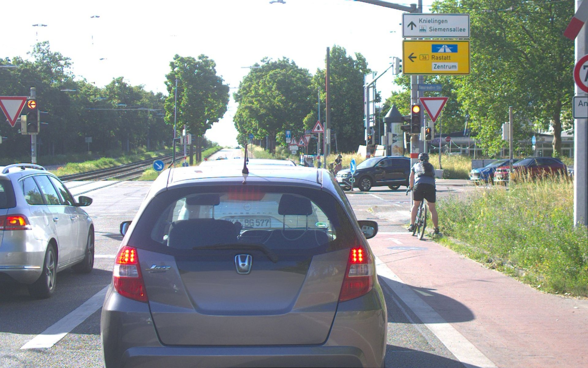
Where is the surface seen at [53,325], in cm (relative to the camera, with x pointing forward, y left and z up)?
(998, 227, -137)

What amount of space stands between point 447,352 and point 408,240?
1179cm

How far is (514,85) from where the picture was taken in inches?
3014

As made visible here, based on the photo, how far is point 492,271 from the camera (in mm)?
15157

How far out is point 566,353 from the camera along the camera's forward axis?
867 centimetres

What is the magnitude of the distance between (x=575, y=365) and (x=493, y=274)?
6621 mm

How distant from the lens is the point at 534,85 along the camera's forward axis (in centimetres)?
7531

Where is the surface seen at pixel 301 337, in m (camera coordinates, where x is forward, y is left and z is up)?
(5.70, -0.05, -0.85)

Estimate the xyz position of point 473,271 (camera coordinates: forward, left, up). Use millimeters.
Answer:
(15113, -2621, -1304)

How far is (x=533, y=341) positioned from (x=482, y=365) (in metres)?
1.30

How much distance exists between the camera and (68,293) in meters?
12.4

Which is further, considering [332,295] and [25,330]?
[25,330]

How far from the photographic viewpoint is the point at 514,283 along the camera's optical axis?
13811mm

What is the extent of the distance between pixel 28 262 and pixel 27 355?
2.82 m

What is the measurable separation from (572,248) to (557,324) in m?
3.19

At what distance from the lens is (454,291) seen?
42.1 ft

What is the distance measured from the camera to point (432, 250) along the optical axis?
18.4 meters

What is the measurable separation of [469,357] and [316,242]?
202cm

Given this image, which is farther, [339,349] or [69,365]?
[69,365]

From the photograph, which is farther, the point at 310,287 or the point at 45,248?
the point at 45,248

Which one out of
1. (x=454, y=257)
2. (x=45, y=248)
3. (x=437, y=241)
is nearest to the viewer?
(x=45, y=248)

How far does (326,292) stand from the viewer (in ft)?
19.0

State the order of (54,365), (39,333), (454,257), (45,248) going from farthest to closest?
(454,257) > (45,248) > (39,333) > (54,365)
